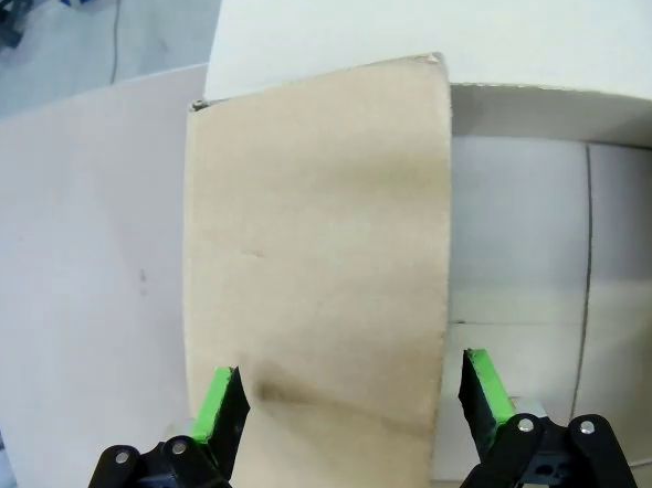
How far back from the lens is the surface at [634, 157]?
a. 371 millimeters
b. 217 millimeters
b
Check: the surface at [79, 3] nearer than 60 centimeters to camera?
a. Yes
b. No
b
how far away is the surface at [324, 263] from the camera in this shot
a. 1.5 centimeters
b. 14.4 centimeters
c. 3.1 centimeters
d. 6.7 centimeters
b
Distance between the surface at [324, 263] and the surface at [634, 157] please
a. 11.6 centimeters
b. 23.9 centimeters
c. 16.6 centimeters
b
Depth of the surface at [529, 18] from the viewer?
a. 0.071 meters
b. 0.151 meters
b
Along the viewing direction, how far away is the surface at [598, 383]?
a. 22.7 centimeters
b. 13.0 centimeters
a
